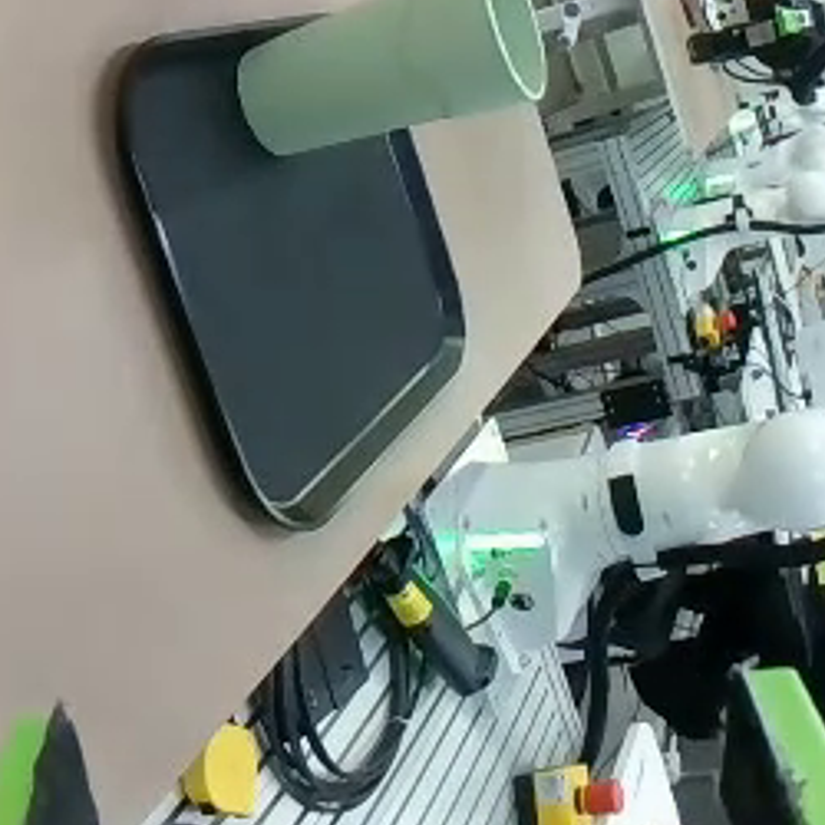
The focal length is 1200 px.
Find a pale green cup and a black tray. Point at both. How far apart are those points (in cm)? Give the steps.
Pale green cup: at (450, 44), depth ~ 59.7 cm
Black tray: at (305, 265), depth ~ 68.9 cm
Gap across the image ~ 13.7 cm
Depth gap = 68.9 - 59.7 = 9.2 cm
Straight-line distance = sqrt(gap across the image**2 + depth gap**2) = sqrt(13.7**2 + 9.2**2) = 16.5 cm
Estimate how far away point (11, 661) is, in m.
0.411
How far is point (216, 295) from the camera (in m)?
0.595
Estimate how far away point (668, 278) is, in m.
2.529
